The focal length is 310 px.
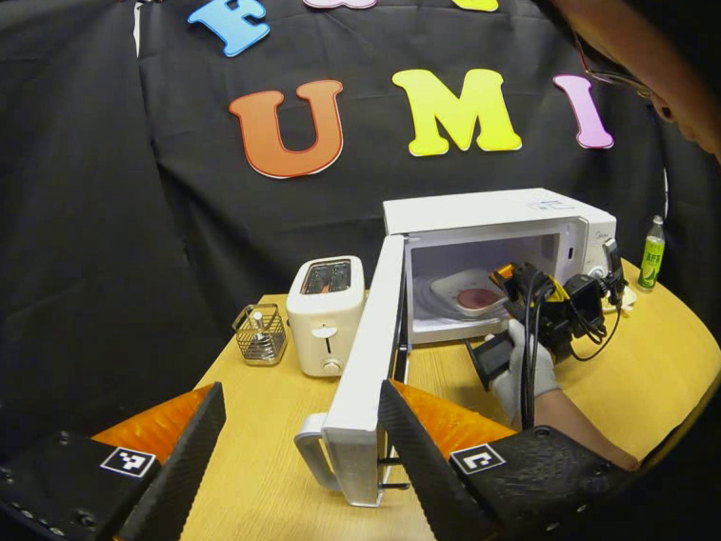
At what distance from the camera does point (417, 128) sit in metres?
0.70

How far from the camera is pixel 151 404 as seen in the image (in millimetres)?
638

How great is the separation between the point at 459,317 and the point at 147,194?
0.80m

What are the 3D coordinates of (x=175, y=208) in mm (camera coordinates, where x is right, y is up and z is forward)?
(-497, 193, 701)

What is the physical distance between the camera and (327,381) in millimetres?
459

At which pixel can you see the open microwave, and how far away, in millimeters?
(497, 226), 402 millimeters

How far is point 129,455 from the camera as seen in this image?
55 mm

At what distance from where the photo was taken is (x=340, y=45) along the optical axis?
23.78 inches

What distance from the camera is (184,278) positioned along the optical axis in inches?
29.26

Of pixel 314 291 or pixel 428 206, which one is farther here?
pixel 428 206

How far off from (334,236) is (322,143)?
0.28 m

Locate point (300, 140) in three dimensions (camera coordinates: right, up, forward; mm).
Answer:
(-142, 374, 696)

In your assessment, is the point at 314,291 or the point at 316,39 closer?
the point at 314,291

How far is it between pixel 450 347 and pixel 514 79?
838 mm

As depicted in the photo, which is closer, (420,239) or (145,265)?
(420,239)

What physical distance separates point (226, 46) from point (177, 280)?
0.79 m

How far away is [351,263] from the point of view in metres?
0.55

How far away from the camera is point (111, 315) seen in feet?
1.83
